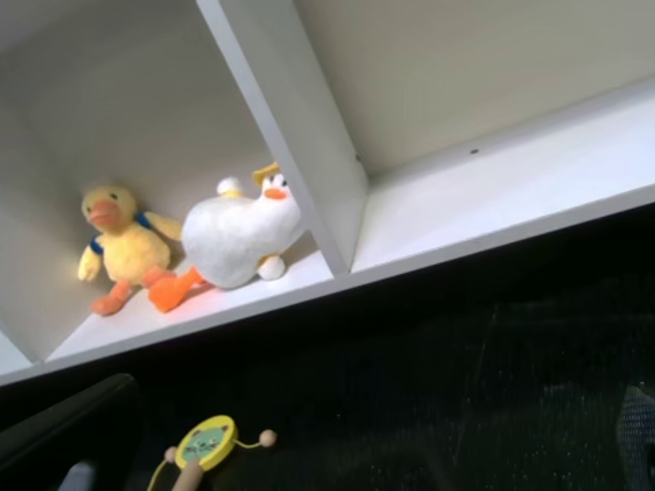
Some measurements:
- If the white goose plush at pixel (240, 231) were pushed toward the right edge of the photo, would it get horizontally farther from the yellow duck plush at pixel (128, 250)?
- yes
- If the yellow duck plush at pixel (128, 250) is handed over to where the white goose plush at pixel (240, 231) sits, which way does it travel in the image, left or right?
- right
